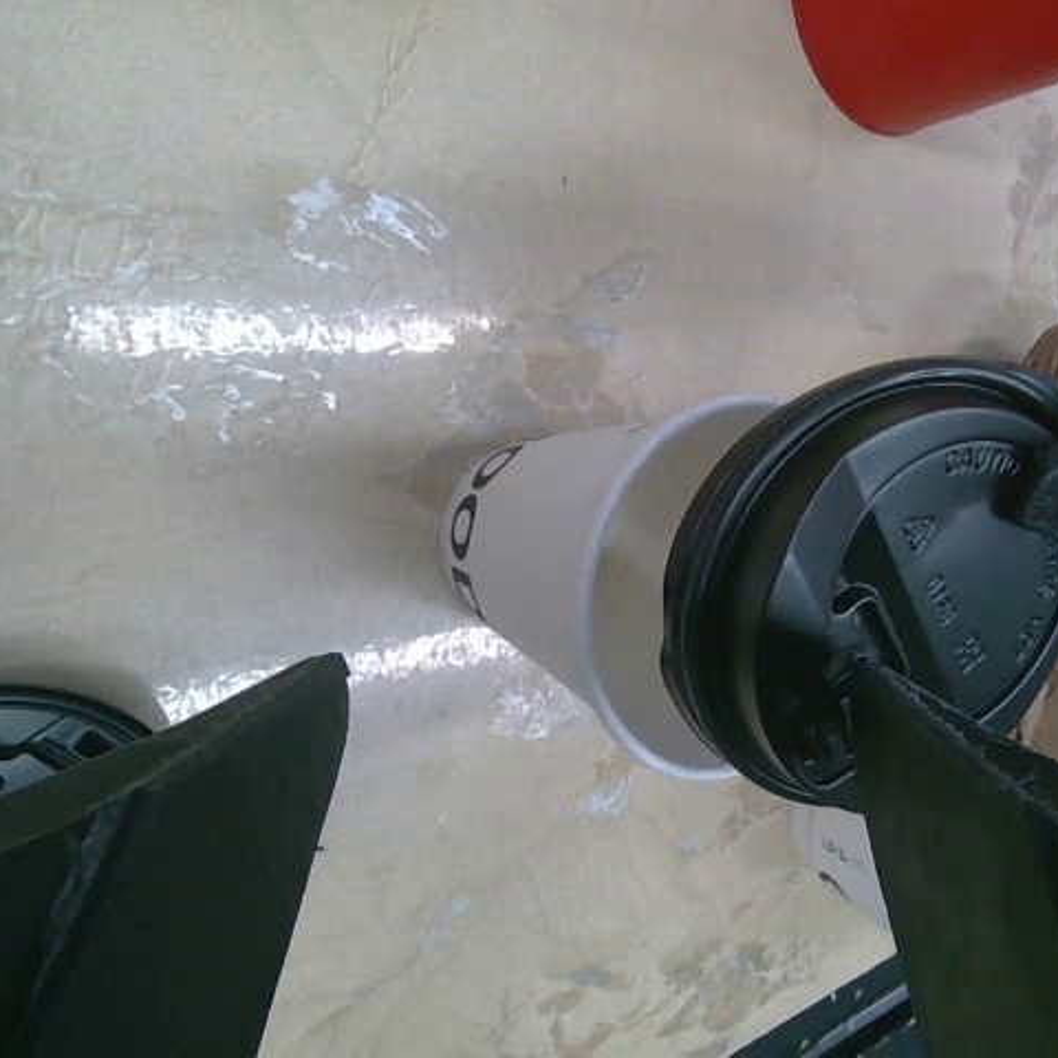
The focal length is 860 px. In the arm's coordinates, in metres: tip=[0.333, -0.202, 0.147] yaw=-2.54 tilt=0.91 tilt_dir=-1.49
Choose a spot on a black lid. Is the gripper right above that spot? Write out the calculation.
Black lid: at (845, 538)
Where the gripper would land: (365, 581)
Error right in the image ~ 0.031 m
Error up in the image ~ 0.025 m
Image right, in the arm's axes = (cos(yaw), sin(yaw)) = (cos(-2.54), sin(-2.54)) = (-0.824, -0.566)
Image up, in the arm's axes = (-sin(yaw), cos(yaw)) = (0.566, -0.824)
Move = error right * image right + error up * image up = 0.031 * (-0.824, -0.566) + 0.025 * (0.566, -0.824) = (-0.011, -0.038) m
New position = tip + move = (0.333, -0.202) + (-0.011, -0.038) = (0.322, -0.240) m
Length of the move = sqrt((-0.011)**2 + (-0.038)**2) = 0.040 m
Lined up (within 0.02 m)? 0.040 >= 0.02, so no
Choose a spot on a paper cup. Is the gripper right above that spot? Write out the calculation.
Paper cup: at (563, 523)
Where the gripper would land: (365, 581)
Error right in the image ~ 0.014 m
Error up in the image ~ 0.024 m
Image right, in the arm's axes = (cos(yaw), sin(yaw)) = (cos(-2.54), sin(-2.54)) = (-0.824, -0.566)
Image up, in the arm's axes = (-sin(yaw), cos(yaw)) = (0.566, -0.824)
Move = error right * image right + error up * image up = 0.014 * (-0.824, -0.566) + 0.024 * (0.566, -0.824) = (0.002, -0.028) m
New position = tip + move = (0.333, -0.202) + (0.002, -0.028) = (0.335, -0.230) m
Length of the move = sqrt(0.002**2 + (-0.028)**2) = 0.028 m
Lined up (within 0.02 m)? 0.028 >= 0.02, so no
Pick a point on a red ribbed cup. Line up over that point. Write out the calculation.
Red ribbed cup: at (904, 65)
Where the gripper would land: (365, 581)
Error right in the image ~ 0.187 m
Error up in the image ~ 0.184 m
Image right, in the arm's axes = (cos(yaw), sin(yaw)) = (cos(-2.54), sin(-2.54)) = (-0.824, -0.566)
Image up, in the arm's axes = (-sin(yaw), cos(yaw)) = (0.566, -0.824)
Move = error right * image right + error up * image up = 0.187 * (-0.824, -0.566) + 0.184 * (0.566, -0.824) = (-0.050, -0.257) m
New position = tip + move = (0.333, -0.202) + (-0.050, -0.257) = (0.283, -0.459) m
Length of the move = sqrt((-0.050)**2 + (-0.257)**2) = 0.262 m
Lined up before moving (within 0.02 m)? 0.262 >= 0.02, so no
